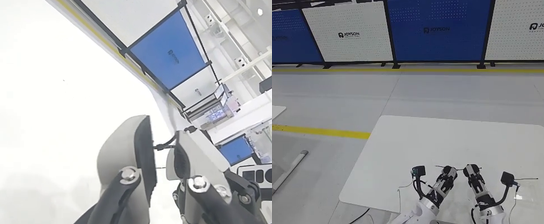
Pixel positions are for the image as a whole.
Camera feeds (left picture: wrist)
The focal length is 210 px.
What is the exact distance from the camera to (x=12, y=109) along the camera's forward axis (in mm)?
239

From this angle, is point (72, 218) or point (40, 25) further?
point (40, 25)

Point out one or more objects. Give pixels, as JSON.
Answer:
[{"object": "thin black strand", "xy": [160, 148]}]

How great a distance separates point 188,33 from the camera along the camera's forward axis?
9.087ft

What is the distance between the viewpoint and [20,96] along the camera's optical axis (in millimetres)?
258

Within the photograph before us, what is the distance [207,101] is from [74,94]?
13.950 feet

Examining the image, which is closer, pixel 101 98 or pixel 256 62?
pixel 101 98

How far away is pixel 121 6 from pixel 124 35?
14.03 inches

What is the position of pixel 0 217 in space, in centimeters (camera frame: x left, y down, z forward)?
(10.8, 8.4, 16.7)

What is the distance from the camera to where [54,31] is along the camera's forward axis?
0.409 meters

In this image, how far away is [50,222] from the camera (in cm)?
19.5

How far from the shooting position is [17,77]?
272 millimetres

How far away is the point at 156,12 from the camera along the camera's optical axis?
241.5 cm

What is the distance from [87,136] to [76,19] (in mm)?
2124

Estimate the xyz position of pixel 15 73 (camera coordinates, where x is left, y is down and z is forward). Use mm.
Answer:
(146, -46, 273)

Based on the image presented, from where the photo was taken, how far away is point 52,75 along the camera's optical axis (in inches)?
13.09

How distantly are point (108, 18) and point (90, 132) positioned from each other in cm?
230.8

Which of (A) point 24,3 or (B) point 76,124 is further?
(A) point 24,3
